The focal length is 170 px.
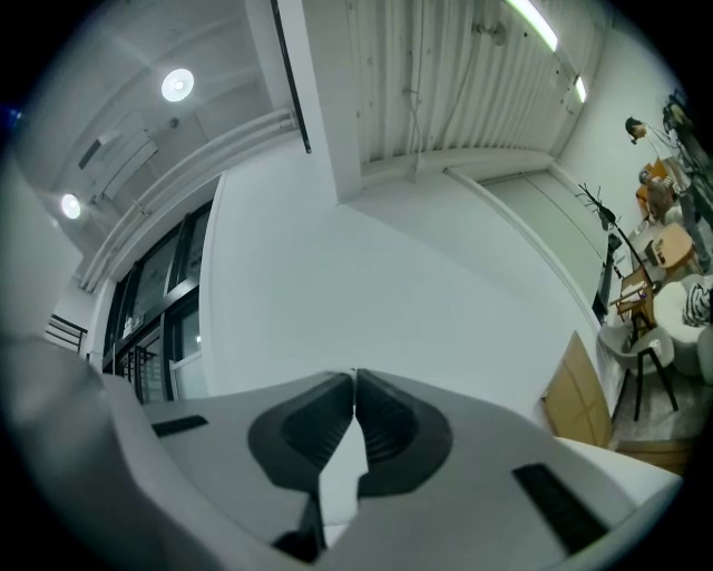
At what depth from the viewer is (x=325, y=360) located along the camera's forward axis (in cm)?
69.7

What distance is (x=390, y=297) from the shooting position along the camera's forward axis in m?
0.815

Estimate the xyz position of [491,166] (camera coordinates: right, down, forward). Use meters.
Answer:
(1.727, -1.570, 1.555)

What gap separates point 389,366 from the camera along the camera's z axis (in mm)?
668

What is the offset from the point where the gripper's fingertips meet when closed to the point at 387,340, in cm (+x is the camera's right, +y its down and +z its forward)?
(13.2, 18.2, 61.4)

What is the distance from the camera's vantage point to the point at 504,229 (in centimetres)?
102.1

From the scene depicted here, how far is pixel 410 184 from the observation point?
128.0cm

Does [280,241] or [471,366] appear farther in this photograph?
[280,241]

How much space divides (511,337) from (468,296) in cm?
32.2

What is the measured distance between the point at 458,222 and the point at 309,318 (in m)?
1.156

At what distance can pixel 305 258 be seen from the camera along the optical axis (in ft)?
3.155

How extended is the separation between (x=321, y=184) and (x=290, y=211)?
38.9 centimetres

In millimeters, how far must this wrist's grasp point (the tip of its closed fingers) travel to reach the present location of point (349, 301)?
713

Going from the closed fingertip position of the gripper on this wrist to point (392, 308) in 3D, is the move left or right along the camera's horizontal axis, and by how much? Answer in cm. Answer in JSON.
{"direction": "right", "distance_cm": 16.8}

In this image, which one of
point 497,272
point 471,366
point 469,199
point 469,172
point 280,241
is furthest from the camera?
point 469,172

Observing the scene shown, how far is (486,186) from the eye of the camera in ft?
5.148

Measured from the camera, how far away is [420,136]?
1.219 m

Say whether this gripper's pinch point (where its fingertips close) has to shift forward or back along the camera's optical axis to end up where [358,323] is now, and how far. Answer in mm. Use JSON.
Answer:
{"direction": "forward", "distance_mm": 657}

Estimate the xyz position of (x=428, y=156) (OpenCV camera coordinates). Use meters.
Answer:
(0.677, -1.275, 1.325)

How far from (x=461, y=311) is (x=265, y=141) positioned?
3563 mm

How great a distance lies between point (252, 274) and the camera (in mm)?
941

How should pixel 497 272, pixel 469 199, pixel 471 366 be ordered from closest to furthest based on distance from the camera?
pixel 471 366
pixel 497 272
pixel 469 199

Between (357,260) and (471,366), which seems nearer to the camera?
(471,366)

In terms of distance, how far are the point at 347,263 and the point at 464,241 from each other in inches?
30.06

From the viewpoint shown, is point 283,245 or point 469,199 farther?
point 469,199

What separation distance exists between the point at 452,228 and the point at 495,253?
331 millimetres

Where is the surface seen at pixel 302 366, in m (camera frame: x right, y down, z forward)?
(-0.252, 0.352, 0.691)
